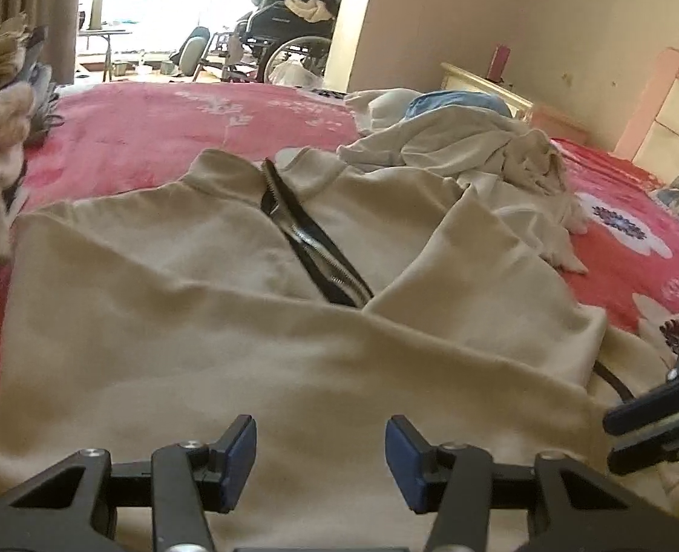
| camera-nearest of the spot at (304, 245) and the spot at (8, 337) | The spot at (8, 337) |
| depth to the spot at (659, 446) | 172mm |
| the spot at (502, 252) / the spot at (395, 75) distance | 1687mm |
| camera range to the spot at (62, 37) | 1278mm |
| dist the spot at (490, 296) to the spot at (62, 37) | 1706mm |
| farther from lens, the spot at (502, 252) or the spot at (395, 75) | The spot at (395, 75) |
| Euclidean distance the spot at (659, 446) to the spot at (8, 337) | 343mm |
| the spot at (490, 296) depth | 358mm |
